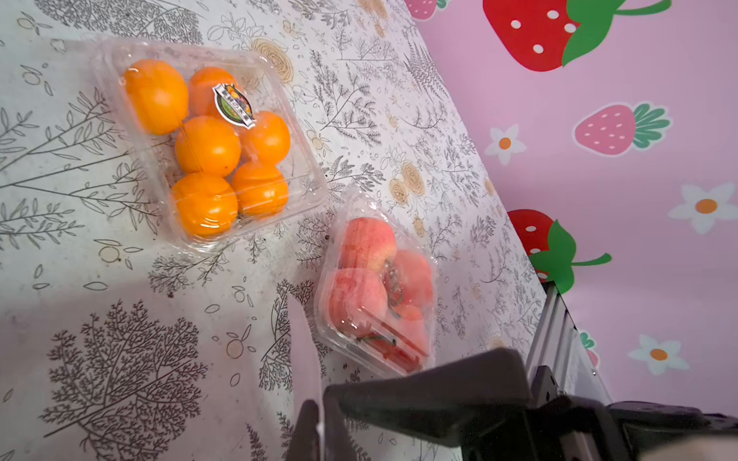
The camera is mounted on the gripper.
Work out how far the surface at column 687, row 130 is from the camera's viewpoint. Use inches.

around 18.2 in

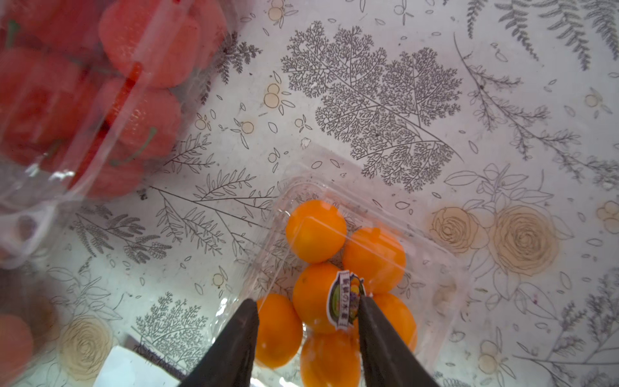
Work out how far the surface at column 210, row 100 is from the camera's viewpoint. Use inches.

around 6.1 in

